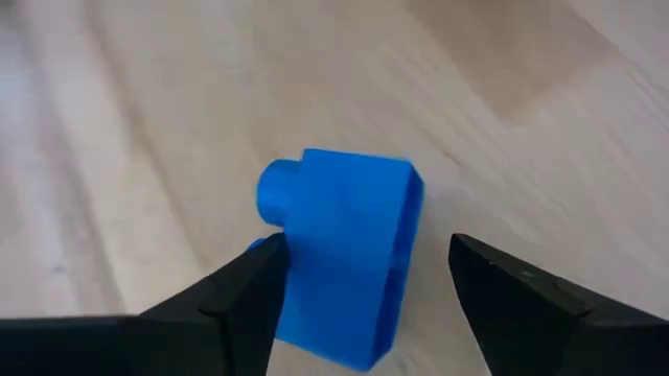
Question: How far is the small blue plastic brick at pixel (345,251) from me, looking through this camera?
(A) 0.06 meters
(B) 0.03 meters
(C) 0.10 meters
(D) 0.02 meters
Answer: (C) 0.10 meters

